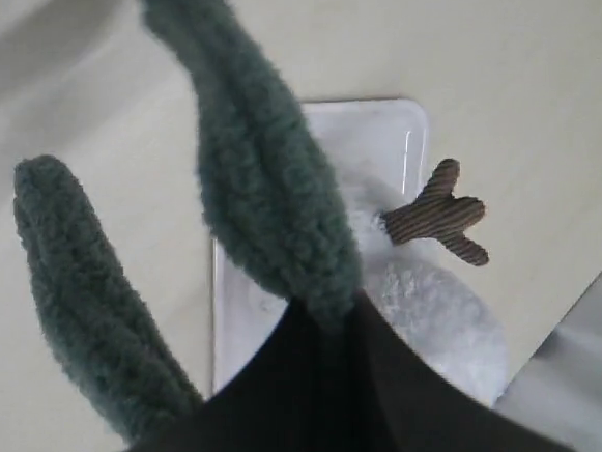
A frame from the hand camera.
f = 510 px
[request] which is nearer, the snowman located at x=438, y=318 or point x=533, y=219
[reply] snowman located at x=438, y=318
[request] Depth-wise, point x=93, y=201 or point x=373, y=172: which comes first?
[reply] point x=93, y=201
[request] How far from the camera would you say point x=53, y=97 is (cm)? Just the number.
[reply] 29.2
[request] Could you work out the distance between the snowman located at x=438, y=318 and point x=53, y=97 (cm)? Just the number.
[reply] 24.7
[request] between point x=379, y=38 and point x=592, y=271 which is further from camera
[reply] point x=592, y=271
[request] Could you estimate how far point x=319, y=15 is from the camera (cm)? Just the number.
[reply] 36.6
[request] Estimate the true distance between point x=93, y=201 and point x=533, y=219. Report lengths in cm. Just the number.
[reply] 48.5
